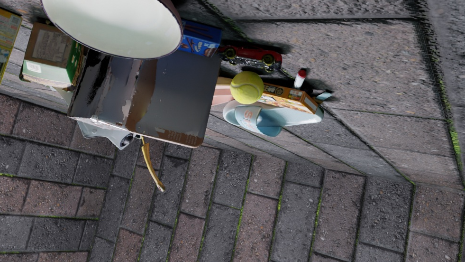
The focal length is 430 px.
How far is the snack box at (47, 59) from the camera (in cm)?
85.7
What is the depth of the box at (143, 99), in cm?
75.4
